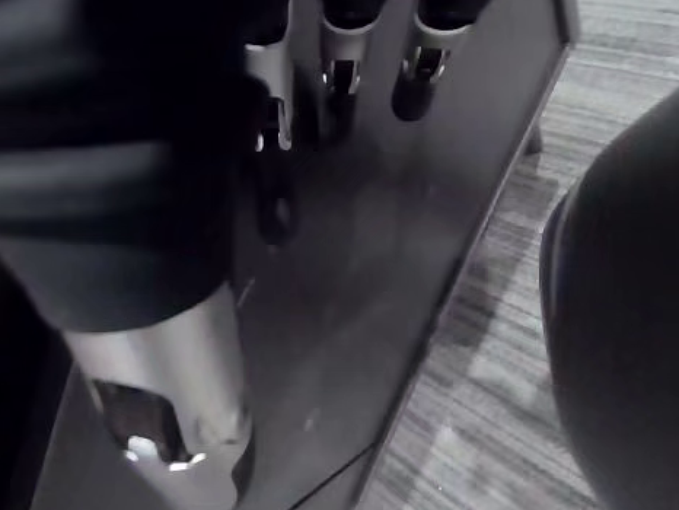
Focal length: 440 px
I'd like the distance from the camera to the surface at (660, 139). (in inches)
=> 5.6
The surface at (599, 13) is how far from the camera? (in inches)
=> 24.3
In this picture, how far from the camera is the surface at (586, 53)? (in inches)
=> 24.5
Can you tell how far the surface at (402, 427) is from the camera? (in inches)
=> 27.8
